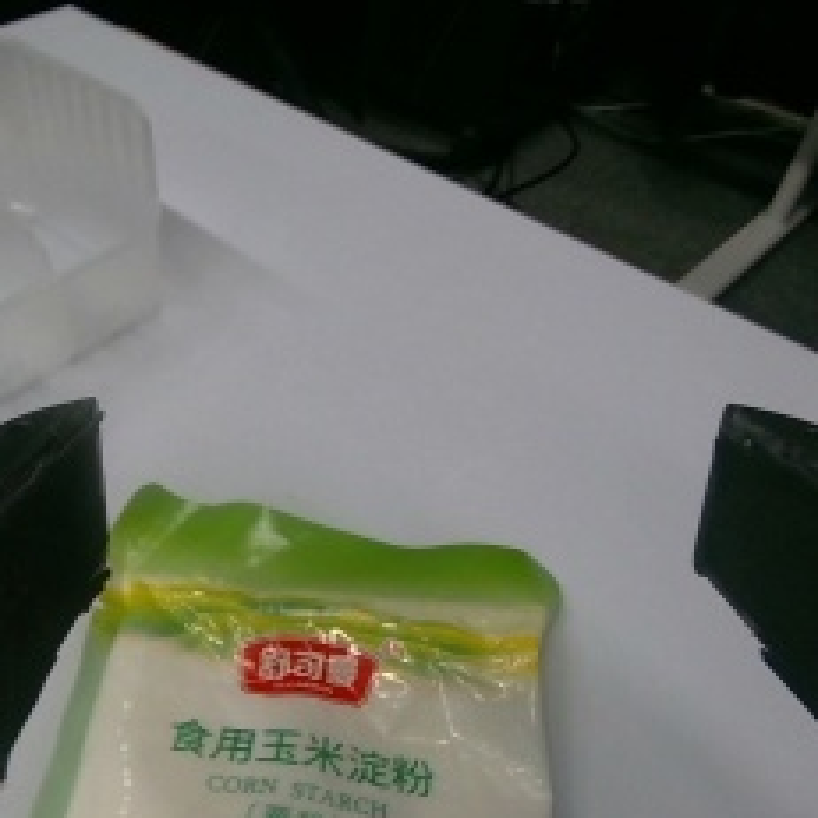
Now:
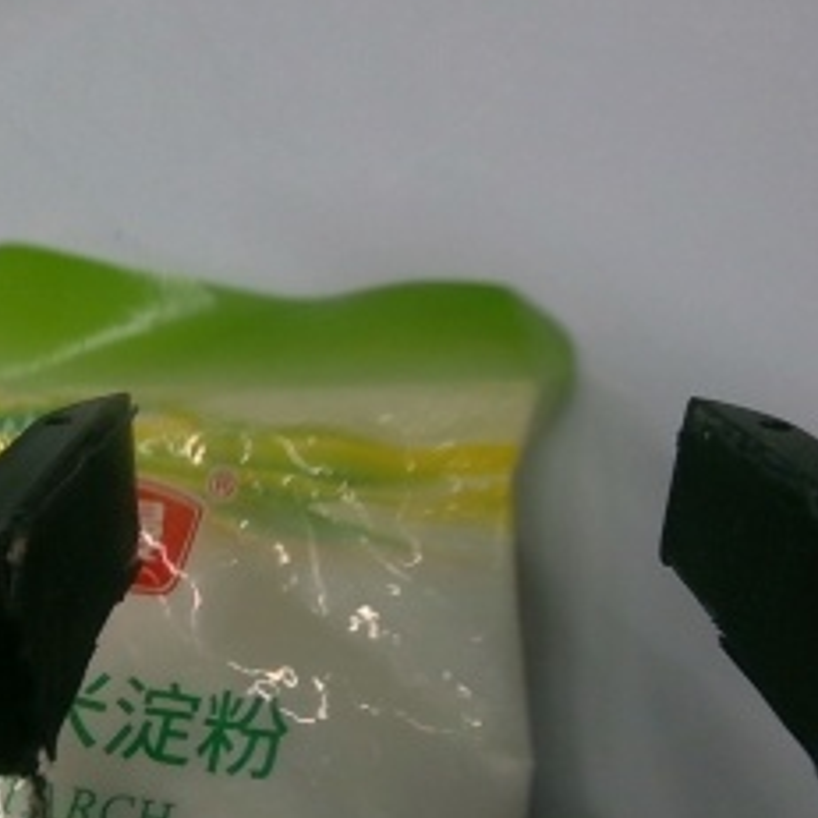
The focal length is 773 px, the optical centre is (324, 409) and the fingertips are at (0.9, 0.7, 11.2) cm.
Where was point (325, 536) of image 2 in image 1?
[445, 678]
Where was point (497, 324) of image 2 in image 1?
[520, 571]
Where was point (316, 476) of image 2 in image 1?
[438, 647]
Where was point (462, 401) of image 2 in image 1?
[509, 614]
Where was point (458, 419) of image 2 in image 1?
[508, 623]
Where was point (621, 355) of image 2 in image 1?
[589, 599]
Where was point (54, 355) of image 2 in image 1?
[281, 570]
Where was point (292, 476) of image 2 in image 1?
[425, 646]
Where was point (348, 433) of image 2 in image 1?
[453, 631]
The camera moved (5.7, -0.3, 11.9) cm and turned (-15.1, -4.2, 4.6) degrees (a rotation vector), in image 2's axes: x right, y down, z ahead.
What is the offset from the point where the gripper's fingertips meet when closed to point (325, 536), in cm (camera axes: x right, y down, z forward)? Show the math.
In image 1: (445, 678)
Lens distortion: small
With the camera's turn undone = (445, 678) rotated by (15.1, 4.2, -4.6) degrees = (509, 454)
Shift in x = 509 − 325 = 184 px
Pixels from centre = 509 − 324 = 185 px
Depth = (focal length × move right − pixels from centre × move ahead) / shift = (773 × 5.7 − 185 × 11.9) / 184 = (4406.1 − 2201.5) / 184 = 2204.6 / 184 = 12.0 cm
Right of the camera = (x − centre x) × depth / focal length = (325 − 324) × 12.0 / 773 = 0.0 cm
Down from the camera = (y − centre y) × depth / focal length = (536 − 409) × 12.0 / 773 = 2.0 cm
From the fingertips = (right, down, depth) − fingertips = (0.0, 2.0, 12.0) − (0.9, 0.7, 11.2) = (-0.9, 1.3, 0.8) cm
Between the fingers? maybe
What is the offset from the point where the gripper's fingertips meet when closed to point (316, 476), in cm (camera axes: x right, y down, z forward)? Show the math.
In image 1: (438, 647)
Lens distortion: small
With the camera's turn undone = (438, 647) rotated by (15.1, 4.2, -4.6) degrees = (501, 426)
Shift in x = 501 − 316 = 185 px
Pixels from centre = 501 − 324 = 177 px
Depth = (focal length × move right − pixels from centre × move ahead) / shift = (773 × 5.7 − 177 × 11.9) / 185 = (4406.1 − 2106.3) / 185 = 2299.8 / 185 = 12.4 cm
Right of the camera = (x − centre x) × depth / focal length = (316 − 324) × 12.4 / 773 = -0.1 cm
Down from the camera = (y − centre y) × depth / focal length = (476 − 409) × 12.4 / 773 = 1.1 cm
From the fingertips = (right, down, depth) − fingertips = (-0.1, 1.1, 12.4) − (0.9, 0.7, 11.2) = (-1.0, 0.4, 1.2) cm
Between the fingers? maybe
